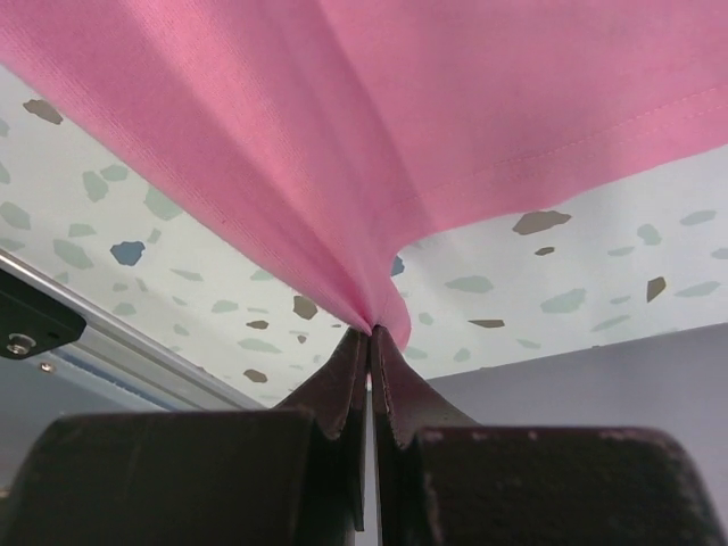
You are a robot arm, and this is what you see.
### Checking: how far is the spot at pixel (386, 39) from the spot at pixel (512, 162), in inches?
My estimate is 2.3in.

### From the camera's point of view, which is nearer: the spot at pixel (512, 162) or the spot at pixel (27, 405)?
It looks like the spot at pixel (512, 162) is nearer.

### depth of the spot at pixel (366, 212)
(in inches)
6.2in or so.

### Report the depth value at the spot at pixel (123, 303). (in inches)
The depth is 9.2in.

### The spot at pixel (386, 39) is how far from the camera, in inches?
About 4.8in from the camera.

